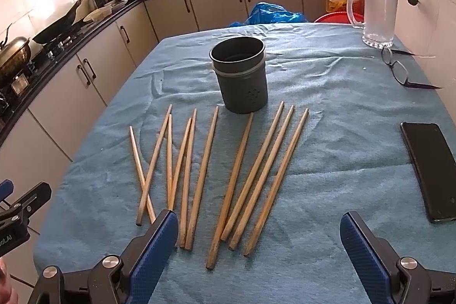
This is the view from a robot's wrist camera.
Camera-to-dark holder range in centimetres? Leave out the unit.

32.3

